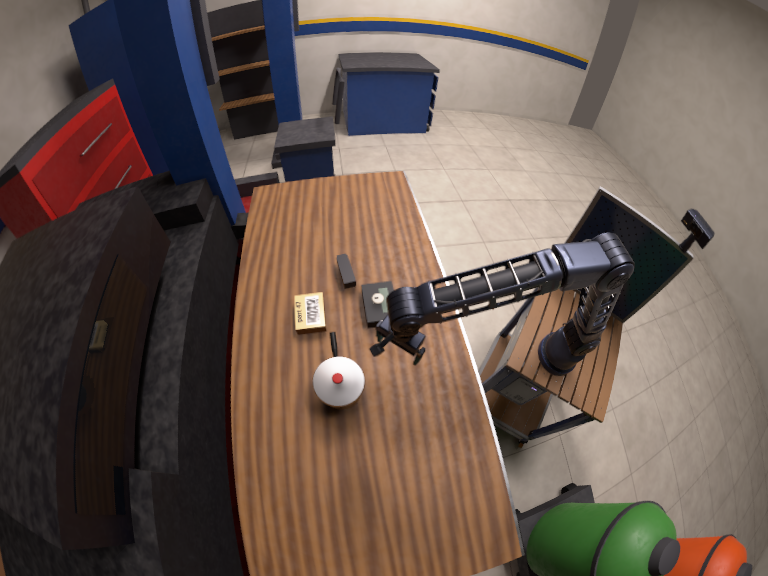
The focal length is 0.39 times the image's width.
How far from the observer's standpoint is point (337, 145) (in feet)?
11.64

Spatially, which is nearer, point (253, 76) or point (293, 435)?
point (293, 435)

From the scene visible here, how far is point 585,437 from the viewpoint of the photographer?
167.7cm

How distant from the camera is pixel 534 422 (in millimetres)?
1619

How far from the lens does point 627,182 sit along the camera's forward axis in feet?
12.55

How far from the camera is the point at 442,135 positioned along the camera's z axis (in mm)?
3854

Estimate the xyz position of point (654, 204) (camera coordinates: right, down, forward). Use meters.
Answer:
(4.728, -1.459, 3.578)

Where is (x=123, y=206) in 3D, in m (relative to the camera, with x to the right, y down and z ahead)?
(-0.939, -0.294, 0.763)

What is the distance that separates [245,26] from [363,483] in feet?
14.61

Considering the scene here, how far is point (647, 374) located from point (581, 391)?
182.6 cm

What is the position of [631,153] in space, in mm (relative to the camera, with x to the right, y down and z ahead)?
(4987, -2710, 4145)

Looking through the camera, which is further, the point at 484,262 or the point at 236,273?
the point at 484,262

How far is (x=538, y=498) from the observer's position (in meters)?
1.46

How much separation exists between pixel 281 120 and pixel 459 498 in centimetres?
360.0

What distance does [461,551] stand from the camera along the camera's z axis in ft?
2.37

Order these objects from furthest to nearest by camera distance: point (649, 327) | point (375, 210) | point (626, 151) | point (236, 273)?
point (626, 151) → point (649, 327) → point (236, 273) → point (375, 210)

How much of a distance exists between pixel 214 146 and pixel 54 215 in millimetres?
1338

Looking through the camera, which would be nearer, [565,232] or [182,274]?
[182,274]

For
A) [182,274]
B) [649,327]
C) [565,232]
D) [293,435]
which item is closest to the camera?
[293,435]

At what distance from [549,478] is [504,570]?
705 mm

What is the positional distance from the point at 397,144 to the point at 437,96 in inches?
63.07

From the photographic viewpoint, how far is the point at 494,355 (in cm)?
188.2

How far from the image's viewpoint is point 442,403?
1040 millimetres
